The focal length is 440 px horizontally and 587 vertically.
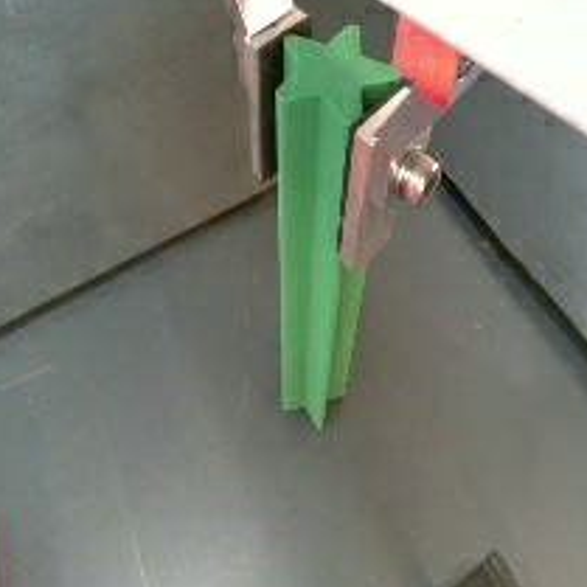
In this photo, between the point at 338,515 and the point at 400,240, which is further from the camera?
the point at 400,240

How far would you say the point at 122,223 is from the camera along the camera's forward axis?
0.267m

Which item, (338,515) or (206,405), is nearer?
(338,515)

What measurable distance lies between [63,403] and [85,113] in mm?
124

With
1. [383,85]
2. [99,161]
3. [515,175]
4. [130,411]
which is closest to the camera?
[383,85]

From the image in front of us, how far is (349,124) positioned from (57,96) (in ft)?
0.676

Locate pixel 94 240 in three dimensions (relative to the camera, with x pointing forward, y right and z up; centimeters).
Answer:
(26.3, -12.0, 2.4)

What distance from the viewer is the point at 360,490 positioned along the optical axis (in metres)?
0.221

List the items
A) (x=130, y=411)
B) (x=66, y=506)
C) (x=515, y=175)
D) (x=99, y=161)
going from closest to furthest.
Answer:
(x=66, y=506) → (x=130, y=411) → (x=99, y=161) → (x=515, y=175)

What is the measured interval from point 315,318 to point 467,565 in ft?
0.378

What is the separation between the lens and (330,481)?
223 mm

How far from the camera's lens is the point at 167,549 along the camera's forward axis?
0.680 feet

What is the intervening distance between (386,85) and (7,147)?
21.9 cm

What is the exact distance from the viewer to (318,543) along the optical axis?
0.688ft

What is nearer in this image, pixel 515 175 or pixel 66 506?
pixel 66 506

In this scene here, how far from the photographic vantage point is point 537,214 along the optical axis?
0.881 ft

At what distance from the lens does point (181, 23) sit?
0.265 m

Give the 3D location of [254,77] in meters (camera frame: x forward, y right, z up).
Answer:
(0.133, -0.012, 0.049)

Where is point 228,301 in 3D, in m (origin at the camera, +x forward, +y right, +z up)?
(0.269, -0.039, -0.004)

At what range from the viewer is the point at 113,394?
241 mm

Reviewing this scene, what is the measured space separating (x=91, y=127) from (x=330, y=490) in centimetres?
20.3

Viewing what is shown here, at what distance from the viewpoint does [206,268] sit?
28.0 centimetres
